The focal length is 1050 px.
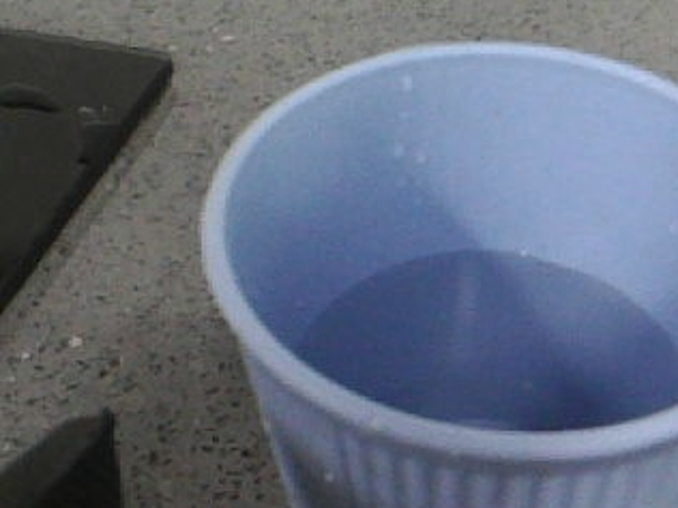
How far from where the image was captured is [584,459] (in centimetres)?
11.7

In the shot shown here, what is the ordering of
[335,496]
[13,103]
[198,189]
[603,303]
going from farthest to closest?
[13,103] > [198,189] > [603,303] > [335,496]

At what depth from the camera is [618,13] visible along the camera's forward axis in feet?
1.257

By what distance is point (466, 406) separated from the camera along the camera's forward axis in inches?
8.17

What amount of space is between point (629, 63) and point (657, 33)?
0.96 inches

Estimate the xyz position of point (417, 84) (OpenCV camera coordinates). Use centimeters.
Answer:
(1.3, -2.8, 17.5)

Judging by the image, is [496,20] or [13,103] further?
[496,20]

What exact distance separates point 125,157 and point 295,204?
0.172 metres

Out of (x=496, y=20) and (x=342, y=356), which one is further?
(x=496, y=20)

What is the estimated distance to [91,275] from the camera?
0.291 meters

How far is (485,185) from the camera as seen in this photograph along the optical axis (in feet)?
0.613

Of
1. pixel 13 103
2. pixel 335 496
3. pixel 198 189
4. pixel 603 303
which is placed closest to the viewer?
pixel 335 496

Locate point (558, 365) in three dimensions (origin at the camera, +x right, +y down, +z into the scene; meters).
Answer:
(0.042, 0.021, 0.199)

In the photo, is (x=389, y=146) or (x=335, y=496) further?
(x=389, y=146)

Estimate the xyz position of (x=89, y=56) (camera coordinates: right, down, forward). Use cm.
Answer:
(-8.2, -6.5, 35.6)

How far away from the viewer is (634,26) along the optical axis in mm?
375

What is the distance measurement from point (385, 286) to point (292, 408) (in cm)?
6.6

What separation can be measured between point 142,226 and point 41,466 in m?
0.206

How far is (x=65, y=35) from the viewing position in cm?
36.6

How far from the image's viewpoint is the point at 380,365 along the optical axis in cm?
19.5

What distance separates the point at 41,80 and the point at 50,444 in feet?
0.843

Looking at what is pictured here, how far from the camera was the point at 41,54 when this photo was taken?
0.358 metres
